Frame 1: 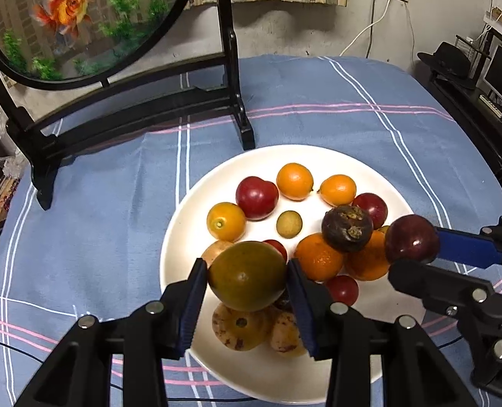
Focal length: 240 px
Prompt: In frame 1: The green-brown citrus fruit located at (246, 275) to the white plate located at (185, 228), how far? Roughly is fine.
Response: 0.13m.

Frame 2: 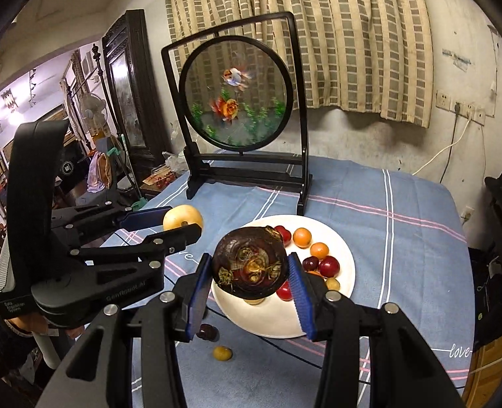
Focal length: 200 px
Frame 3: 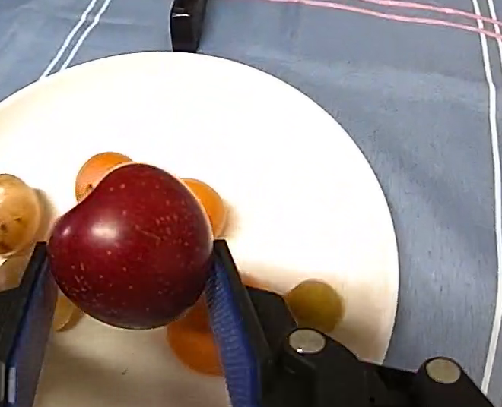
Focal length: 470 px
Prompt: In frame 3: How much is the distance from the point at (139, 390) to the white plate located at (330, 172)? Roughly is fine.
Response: 0.14m.

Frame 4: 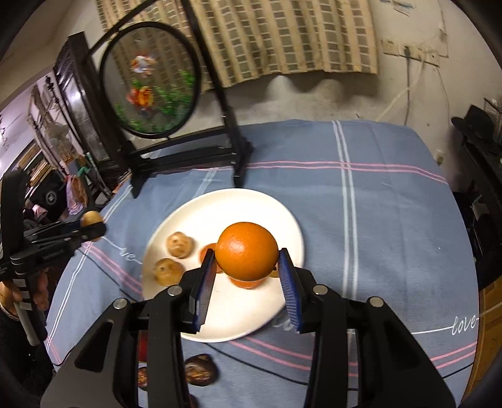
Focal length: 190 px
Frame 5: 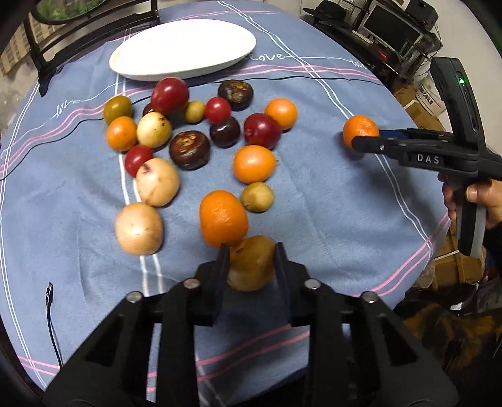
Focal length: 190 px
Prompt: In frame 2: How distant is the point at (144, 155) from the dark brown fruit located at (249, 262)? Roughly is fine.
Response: 1.81m.

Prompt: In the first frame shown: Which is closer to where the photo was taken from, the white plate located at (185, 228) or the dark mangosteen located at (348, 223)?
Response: The dark mangosteen.

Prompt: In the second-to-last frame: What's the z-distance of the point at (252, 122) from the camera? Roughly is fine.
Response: 1.06m.

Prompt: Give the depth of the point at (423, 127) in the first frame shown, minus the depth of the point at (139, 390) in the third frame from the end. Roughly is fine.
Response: 0.10m.

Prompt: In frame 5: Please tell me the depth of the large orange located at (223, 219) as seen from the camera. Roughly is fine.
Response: 0.13m.

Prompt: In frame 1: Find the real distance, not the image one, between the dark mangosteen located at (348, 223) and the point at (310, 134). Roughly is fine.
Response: 0.17m.

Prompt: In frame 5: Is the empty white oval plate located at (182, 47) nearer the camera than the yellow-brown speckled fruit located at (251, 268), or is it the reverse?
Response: The yellow-brown speckled fruit.

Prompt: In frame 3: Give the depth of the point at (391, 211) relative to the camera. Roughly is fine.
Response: 0.23m.

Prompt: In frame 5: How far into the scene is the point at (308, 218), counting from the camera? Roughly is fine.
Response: 0.18m.

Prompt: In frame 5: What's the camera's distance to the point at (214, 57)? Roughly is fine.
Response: 0.25m.

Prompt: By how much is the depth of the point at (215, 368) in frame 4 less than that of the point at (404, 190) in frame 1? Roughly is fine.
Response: 0.08m.

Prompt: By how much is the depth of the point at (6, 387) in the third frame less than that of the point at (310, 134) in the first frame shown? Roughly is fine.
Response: 0.24m.

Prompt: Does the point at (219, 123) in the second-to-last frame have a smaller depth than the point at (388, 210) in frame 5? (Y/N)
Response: N.

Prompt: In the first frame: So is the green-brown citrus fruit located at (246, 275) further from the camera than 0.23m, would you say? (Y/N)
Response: N.

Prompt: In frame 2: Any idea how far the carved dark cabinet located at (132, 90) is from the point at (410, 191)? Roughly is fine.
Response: 1.78m.

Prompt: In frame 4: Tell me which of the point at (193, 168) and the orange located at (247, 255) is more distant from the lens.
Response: The point at (193, 168).

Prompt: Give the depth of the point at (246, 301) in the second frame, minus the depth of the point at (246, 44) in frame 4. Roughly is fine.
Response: -0.31m.

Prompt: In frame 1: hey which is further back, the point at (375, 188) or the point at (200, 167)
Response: The point at (200, 167).

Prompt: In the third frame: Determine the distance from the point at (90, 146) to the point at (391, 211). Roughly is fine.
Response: 0.17m.

